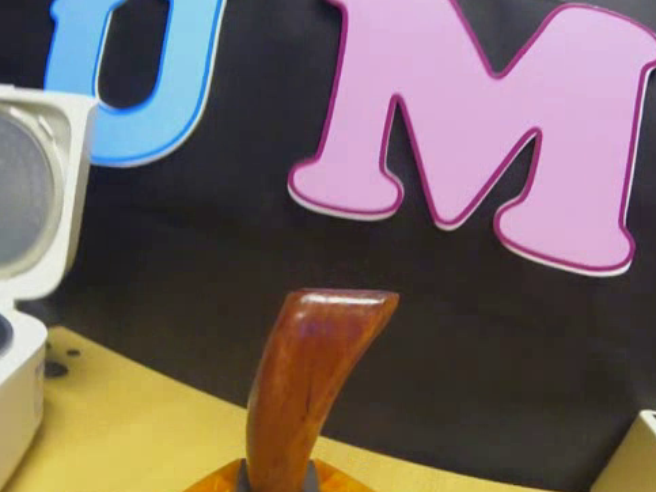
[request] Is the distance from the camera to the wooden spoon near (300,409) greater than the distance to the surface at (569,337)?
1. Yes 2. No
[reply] 2
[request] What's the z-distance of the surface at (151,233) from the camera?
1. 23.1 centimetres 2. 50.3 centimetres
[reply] 2
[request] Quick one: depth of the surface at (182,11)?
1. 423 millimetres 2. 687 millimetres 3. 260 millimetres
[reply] 1
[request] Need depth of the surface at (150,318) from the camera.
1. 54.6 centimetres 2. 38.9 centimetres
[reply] 1
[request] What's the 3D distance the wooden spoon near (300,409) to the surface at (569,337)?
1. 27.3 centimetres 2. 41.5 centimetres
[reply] 2
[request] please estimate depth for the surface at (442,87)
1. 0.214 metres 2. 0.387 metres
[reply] 2
